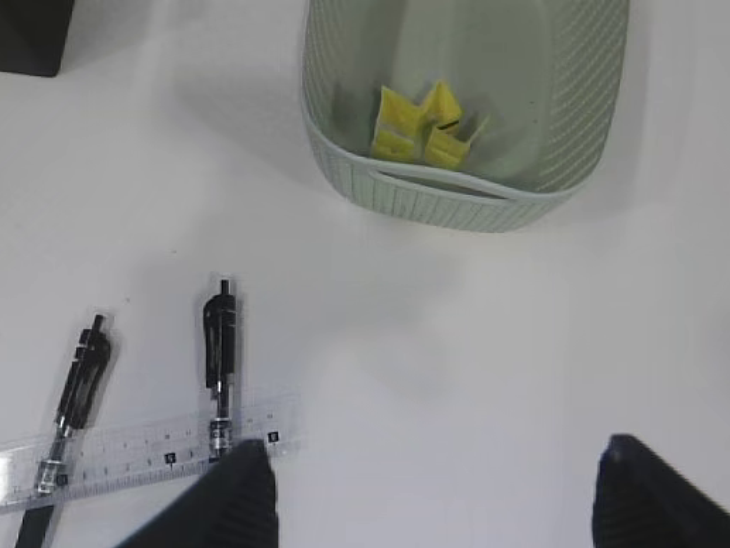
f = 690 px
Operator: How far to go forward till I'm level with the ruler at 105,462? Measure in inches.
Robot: Something like 7.3 in.
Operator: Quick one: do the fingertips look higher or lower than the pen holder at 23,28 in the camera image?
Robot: In the camera image, the fingertips appear lower than the pen holder at 23,28.
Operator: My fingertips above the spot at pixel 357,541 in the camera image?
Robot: Yes.
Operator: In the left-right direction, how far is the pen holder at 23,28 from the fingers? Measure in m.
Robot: Roughly 0.201 m left.
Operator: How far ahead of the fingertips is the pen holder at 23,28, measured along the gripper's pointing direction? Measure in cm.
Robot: Estimated 28.6 cm.
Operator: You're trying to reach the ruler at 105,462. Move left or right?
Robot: Left, that's it.
